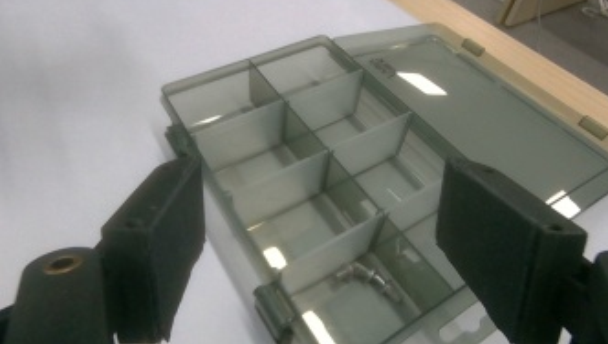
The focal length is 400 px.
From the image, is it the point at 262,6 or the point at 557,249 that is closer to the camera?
the point at 557,249

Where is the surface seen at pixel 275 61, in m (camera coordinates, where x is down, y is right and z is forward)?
(-0.079, -0.021, 0.281)

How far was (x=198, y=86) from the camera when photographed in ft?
0.847

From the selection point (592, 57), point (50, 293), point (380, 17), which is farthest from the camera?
point (592, 57)

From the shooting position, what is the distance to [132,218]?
0.068m

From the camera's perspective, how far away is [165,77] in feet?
1.037

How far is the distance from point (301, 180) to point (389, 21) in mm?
236

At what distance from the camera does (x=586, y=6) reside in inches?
62.81

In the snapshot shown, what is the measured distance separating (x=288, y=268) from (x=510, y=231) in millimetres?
120

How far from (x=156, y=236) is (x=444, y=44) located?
1.134ft

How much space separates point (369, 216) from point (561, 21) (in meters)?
1.715

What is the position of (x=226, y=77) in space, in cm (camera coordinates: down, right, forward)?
(-6.4, -5.3, 26.6)

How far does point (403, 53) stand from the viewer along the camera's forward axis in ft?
1.128

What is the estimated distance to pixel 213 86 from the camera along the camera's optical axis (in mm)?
264

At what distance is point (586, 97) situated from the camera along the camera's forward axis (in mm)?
355

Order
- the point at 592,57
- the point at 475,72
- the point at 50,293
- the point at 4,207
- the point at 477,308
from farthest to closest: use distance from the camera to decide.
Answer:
the point at 592,57, the point at 475,72, the point at 4,207, the point at 477,308, the point at 50,293

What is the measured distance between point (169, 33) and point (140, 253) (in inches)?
13.16

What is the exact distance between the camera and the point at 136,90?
30.5cm

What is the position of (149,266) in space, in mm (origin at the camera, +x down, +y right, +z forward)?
(16, -26, 67)

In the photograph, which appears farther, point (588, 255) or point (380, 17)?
point (380, 17)

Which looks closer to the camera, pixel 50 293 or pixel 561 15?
pixel 50 293

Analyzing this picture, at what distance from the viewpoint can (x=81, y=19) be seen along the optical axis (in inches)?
14.13

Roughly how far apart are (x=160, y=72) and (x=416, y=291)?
0.829 feet
